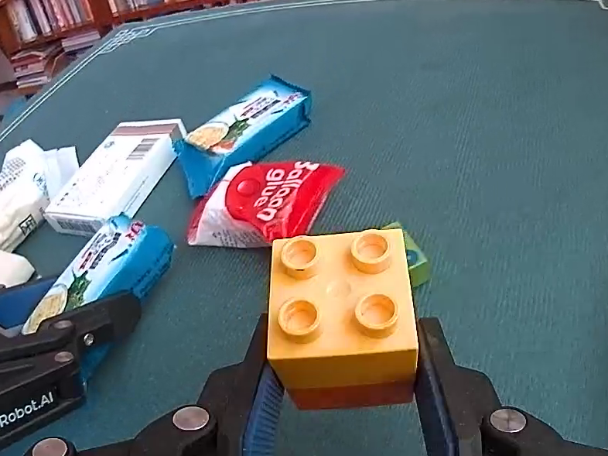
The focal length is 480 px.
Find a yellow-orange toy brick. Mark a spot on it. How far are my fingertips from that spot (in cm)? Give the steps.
Where the fingertips would meet: pixel (350, 335), depth ≈ 12.9 cm
Yellow-orange toy brick: pixel (342, 311), depth ≈ 10.1 cm
Ahead = object depth - fingertip depth = 10.1 - 12.9 = -2.8 cm
Right of the fingertips ≈ -0.2 cm
Down from the fingertips ≈ -1.3 cm
Total distance = √(ahead² + right² + down²) = √((-2.8)² + (-0.2)² + (-1.3)²) = 3.1 cm
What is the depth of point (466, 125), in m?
0.29
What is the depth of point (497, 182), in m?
0.25
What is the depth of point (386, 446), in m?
0.15
